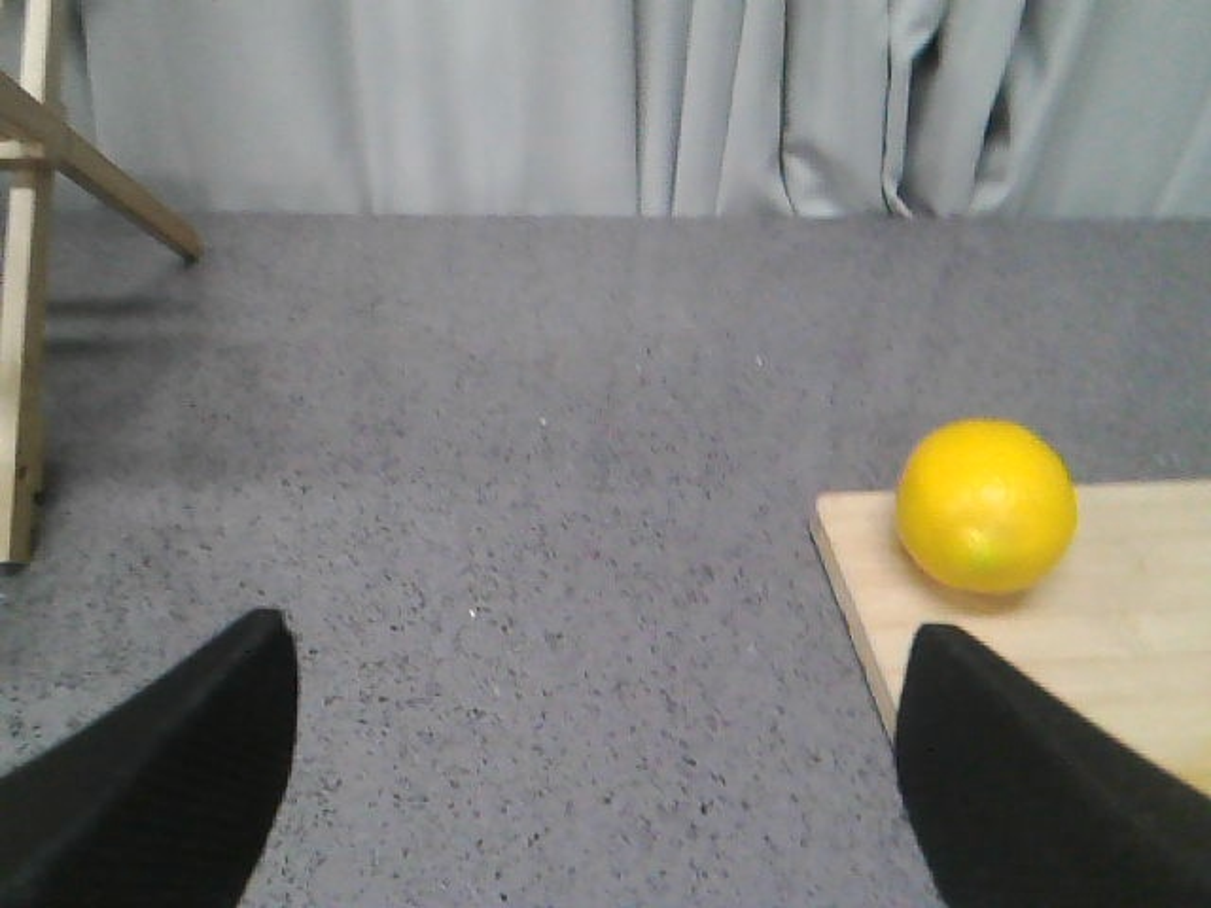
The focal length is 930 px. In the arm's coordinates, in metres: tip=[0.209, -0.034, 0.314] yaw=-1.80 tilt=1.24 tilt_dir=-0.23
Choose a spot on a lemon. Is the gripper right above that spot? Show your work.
Lemon: pixel (986, 496)
Spot straight below the gripper: below the image
Offset right in the image ≈ 0.145 m
Offset up in the image ≈ 0.180 m
Image right, in the arm's axes = (cos(yaw), sin(yaw)) = (cos(-1.80), sin(-1.80)) = (-0.227, -0.974)
Image up, in the arm's axes = (-sin(yaw), cos(yaw)) = (0.974, -0.227)
Move = offset right × image right + offset up × image up = 0.145 × (-0.227, -0.974) + 0.180 × (0.974, -0.227) = (0.142, -0.182) m
New position = tip + move = (0.209, -0.034) + (0.142, -0.182) = (0.351, -0.216) m
Distance to move = √(0.142² + (-0.182)²) = 0.231 m
Lined up (within 0.02 m)? 0.231 ≥ 0.02, so no
